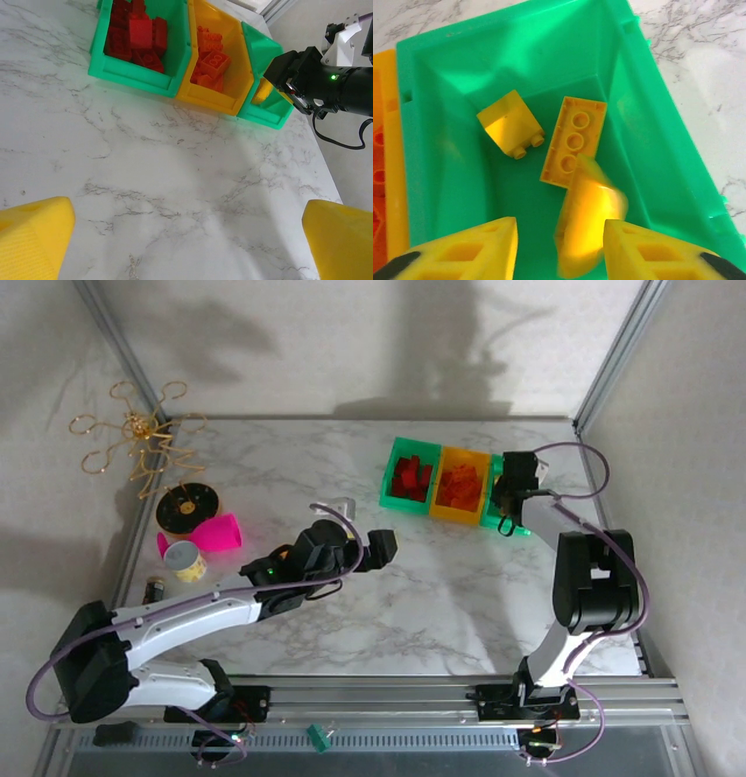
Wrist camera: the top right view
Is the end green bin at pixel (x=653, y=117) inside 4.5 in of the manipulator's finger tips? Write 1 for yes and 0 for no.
1
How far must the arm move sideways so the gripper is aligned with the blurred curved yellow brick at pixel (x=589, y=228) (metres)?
right: 0.014 m
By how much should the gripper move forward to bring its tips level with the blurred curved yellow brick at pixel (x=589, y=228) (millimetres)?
~15 mm
